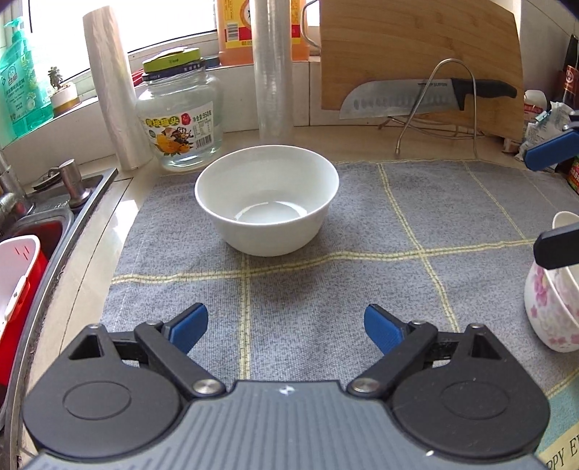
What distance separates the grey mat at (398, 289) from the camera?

Around 0.188 metres.

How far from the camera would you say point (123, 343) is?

Its depth is about 0.081 metres.

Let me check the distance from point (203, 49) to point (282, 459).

Estimated: 0.550 metres.

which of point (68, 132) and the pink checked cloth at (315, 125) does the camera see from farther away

There isn't a pink checked cloth in this view.

